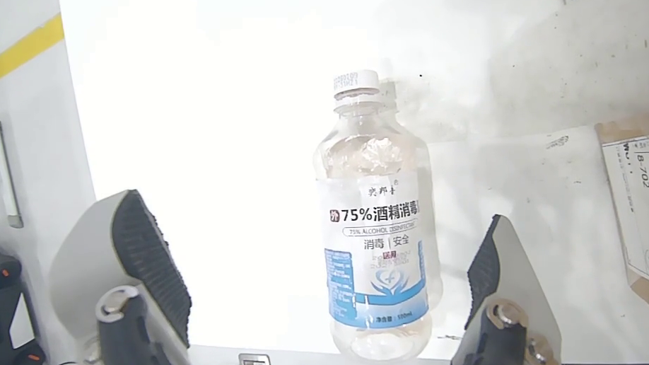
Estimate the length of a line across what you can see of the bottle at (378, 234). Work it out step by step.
Real size ≈ 17.4 cm
Edge pixels: (362, 70), (391, 360)
Size in the image = √((391 − 362)² + (360 − 70)²) = 291 px
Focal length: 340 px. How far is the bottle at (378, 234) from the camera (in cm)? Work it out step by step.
Distance = focal length × real size / size in the image = 340 × 17.4 / 291 = 20.3 cm
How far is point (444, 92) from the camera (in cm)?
22.3
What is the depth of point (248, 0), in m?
0.27
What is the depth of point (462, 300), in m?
0.24
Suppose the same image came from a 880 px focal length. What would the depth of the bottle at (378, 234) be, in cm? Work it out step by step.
Distance = focal length × real size / size in the image = 880 × 17.4 / 291 = 52.6 cm
